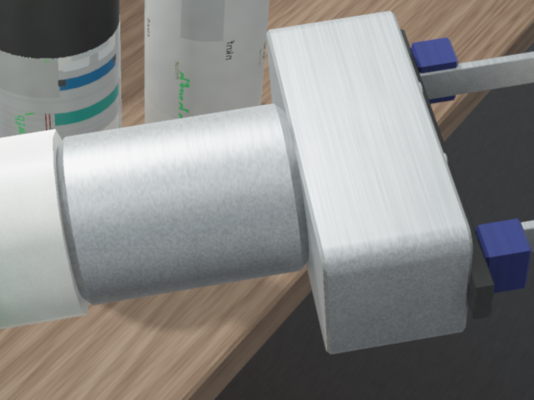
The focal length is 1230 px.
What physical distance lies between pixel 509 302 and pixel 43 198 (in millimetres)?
1456

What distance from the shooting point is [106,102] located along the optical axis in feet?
2.17

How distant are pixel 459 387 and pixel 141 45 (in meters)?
0.90

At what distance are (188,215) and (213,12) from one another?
346 mm

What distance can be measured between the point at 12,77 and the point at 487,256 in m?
0.33

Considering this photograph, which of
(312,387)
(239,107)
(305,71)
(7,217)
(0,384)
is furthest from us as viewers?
(312,387)

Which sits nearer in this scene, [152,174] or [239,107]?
[152,174]

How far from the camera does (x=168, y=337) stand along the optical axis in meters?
0.69

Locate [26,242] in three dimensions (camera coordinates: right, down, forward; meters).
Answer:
(-0.075, 0.013, 0.386)

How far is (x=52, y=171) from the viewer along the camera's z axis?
1.282 ft

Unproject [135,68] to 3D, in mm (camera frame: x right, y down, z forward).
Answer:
(-93, -93, 877)

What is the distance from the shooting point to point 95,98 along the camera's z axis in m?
0.65

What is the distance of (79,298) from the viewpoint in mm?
405

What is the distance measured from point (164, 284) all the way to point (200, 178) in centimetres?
3.9

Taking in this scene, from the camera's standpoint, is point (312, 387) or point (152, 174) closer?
point (152, 174)

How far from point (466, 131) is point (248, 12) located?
1387 mm

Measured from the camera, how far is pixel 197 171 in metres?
0.39

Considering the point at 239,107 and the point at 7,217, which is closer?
the point at 7,217

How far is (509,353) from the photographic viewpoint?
66.94 inches

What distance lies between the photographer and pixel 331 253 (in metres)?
0.37

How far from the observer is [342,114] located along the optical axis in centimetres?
40.6

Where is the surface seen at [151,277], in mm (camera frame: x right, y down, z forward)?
(-37, 25, 400)

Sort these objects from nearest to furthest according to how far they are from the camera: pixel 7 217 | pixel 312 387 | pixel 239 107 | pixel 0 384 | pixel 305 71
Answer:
pixel 7 217
pixel 305 71
pixel 0 384
pixel 239 107
pixel 312 387
